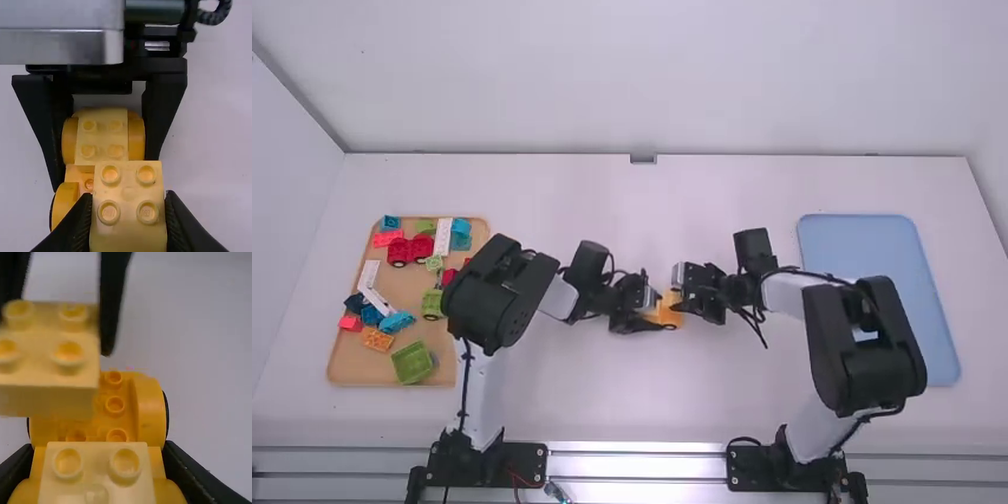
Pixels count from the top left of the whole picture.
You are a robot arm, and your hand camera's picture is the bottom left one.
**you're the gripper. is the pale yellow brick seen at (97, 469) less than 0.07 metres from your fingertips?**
Yes

